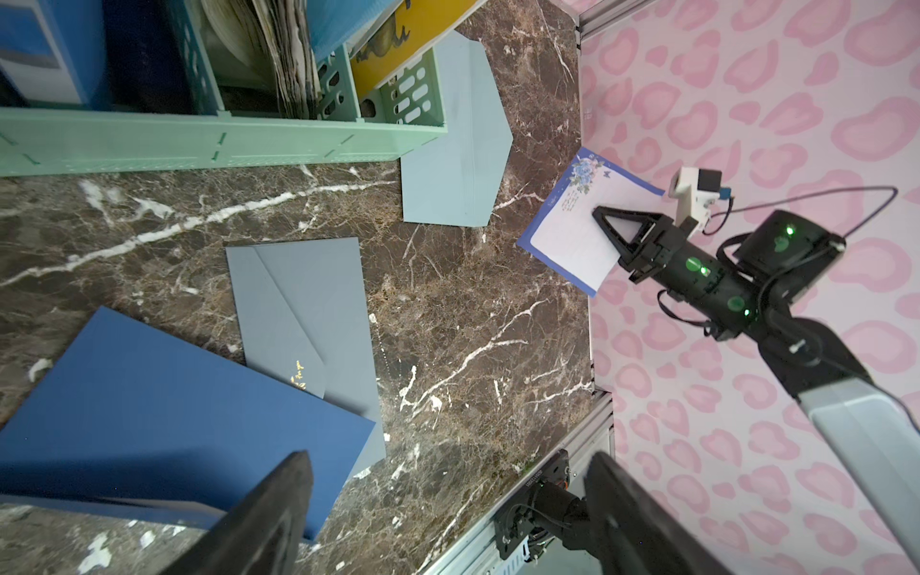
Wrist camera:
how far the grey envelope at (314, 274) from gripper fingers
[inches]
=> ~9.4 inches
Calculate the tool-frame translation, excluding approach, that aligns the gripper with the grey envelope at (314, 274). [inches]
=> left by 4.8 inches, down by 1.3 inches
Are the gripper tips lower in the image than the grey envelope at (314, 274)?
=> yes
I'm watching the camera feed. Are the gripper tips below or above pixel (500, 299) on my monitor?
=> below
